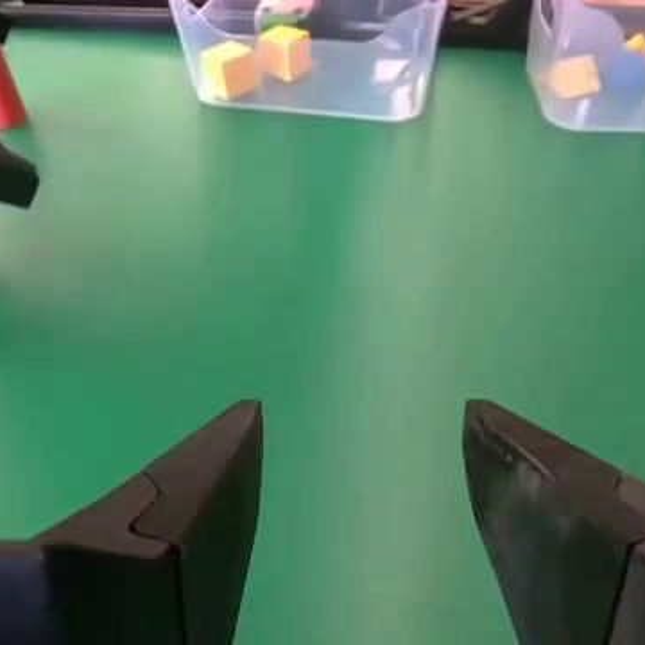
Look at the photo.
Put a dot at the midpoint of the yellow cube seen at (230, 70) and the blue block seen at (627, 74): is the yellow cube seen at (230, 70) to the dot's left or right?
left
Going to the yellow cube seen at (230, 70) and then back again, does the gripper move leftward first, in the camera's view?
yes
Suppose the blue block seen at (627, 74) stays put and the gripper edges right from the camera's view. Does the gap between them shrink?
yes
